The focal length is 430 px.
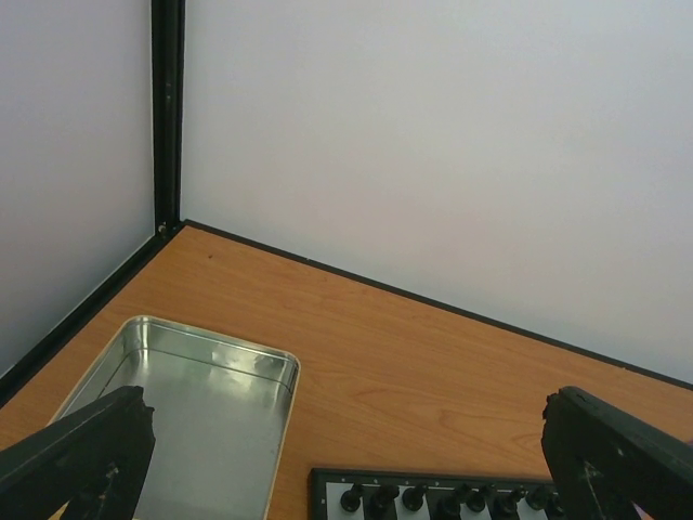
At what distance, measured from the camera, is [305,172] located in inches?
23.91

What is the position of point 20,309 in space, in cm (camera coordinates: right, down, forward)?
(-33.8, 5.0, 43.8)

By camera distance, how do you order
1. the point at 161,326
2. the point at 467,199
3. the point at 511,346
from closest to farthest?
1. the point at 161,326
2. the point at 467,199
3. the point at 511,346

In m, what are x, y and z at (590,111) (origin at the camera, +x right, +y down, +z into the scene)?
(0.292, -0.177, 0.494)

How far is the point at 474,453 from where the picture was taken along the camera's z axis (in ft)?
1.52

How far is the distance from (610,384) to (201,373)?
0.57 metres

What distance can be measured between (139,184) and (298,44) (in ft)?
0.96

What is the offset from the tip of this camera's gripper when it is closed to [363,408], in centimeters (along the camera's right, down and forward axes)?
(2.1, 13.0, 37.9)

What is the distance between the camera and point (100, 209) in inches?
20.60

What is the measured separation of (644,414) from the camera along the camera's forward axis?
58.3cm

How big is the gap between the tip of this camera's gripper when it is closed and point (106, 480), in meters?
0.05

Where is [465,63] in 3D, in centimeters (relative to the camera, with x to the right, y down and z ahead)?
(14.2, -23.1, 49.1)

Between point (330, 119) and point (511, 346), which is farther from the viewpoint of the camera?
point (511, 346)

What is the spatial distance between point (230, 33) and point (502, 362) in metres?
0.56

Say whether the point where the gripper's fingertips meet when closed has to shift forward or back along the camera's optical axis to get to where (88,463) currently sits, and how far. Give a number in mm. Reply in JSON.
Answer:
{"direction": "back", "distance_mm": 22}

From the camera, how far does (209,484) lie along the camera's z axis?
0.37 meters

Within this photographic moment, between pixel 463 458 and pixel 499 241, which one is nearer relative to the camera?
pixel 463 458

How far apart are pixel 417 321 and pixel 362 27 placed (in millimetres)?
389

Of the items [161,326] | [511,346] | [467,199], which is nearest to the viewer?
[161,326]

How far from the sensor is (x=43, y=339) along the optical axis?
0.48 metres

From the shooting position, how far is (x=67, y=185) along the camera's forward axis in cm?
45.3

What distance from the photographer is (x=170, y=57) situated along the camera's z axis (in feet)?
1.74

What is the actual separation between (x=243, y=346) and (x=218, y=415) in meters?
0.07

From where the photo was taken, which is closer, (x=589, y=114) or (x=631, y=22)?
(x=631, y=22)

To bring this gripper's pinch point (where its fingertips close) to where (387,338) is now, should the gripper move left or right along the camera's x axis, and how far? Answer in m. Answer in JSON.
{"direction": "right", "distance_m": 0.058}

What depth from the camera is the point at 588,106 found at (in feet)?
1.62

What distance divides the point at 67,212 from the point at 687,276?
2.637 ft
